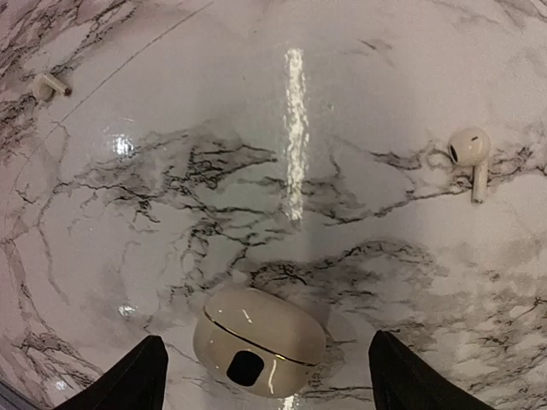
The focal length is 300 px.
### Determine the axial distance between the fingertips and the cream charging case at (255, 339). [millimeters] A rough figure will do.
9

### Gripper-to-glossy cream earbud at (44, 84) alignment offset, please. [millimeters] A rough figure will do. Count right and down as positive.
(-137, -94)

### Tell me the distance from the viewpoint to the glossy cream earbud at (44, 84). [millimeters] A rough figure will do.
135

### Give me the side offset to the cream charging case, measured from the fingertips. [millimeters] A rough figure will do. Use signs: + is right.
-5

